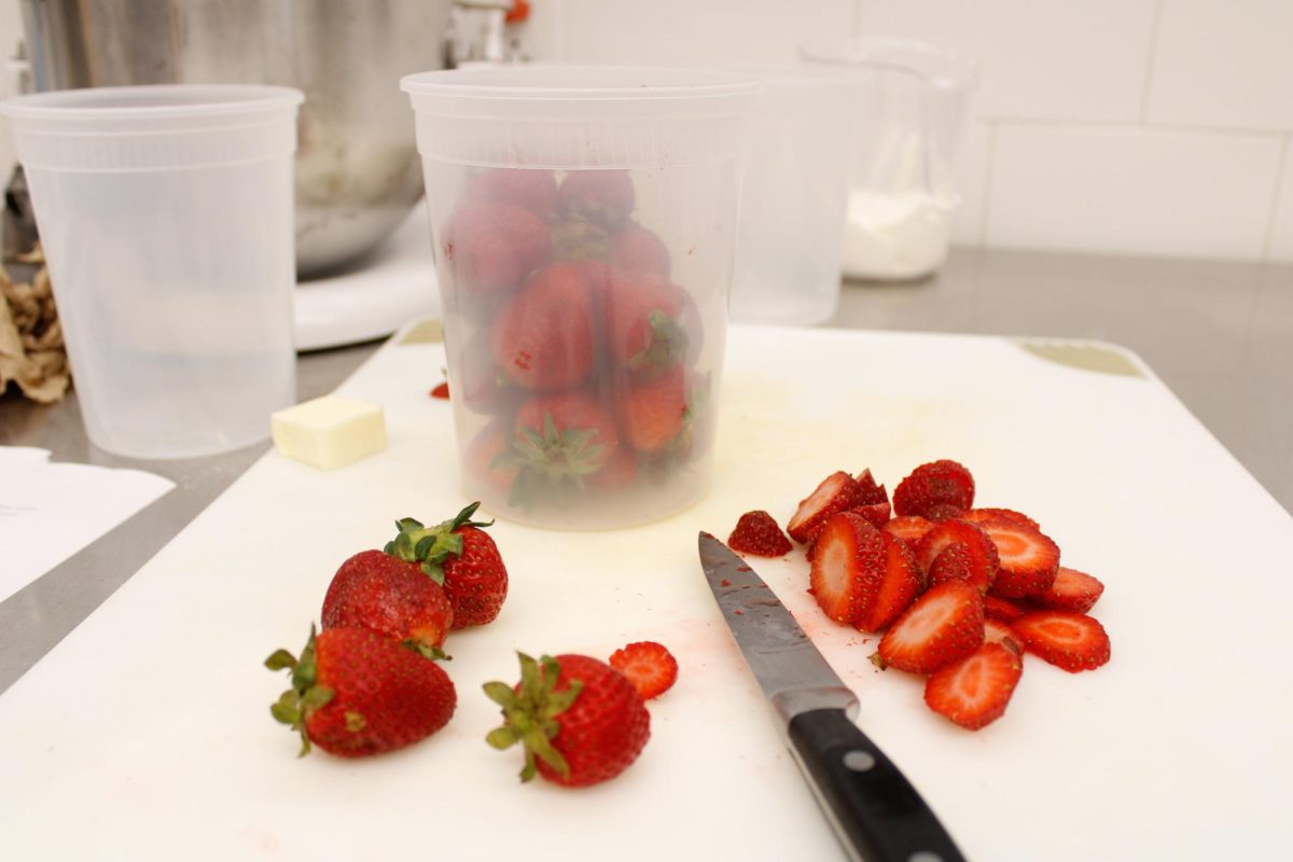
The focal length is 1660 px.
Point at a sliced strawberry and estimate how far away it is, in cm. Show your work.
Pixel: (935, 629)
Edge pixels: (880, 666), (982, 597)
Apparent span = √((982 − 880)² + (666 − 597)²) = 123 px
True span ≈ 3.3 cm
Depth = focal length × true span / apparent span = 1660 × 3.3 / 123 = 44.5 cm
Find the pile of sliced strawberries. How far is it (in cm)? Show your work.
Pixel: (943, 584)
Edge pixels: (744, 519), (1100, 665)
Apparent span = √((1100 − 744)² + (665 − 519)²) = 385 px
True span ≈ 11.2 cm
Depth = focal length × true span / apparent span = 1660 × 11.2 / 385 = 48.3 cm
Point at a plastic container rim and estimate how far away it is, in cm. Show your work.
Pixel: (578, 93)
Edge pixels: (400, 83), (759, 83)
Apparent span = 759 − 400 = 359 px
True span ≈ 11.0 cm
Depth = focal length × true span / apparent span = 1660 × 11.0 / 359 = 50.9 cm
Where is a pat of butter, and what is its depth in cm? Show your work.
Pixel: (329, 431)
Edge pixels: (270, 433), (386, 429)
Apparent span = √((386 − 270)² + (433 − 429)²) = 116 px
True span ≈ 4.1 cm
Depth = focal length × true span / apparent span = 1660 × 4.1 / 116 = 58.7 cm
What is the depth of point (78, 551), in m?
0.536
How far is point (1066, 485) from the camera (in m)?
0.579
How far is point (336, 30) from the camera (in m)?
0.673
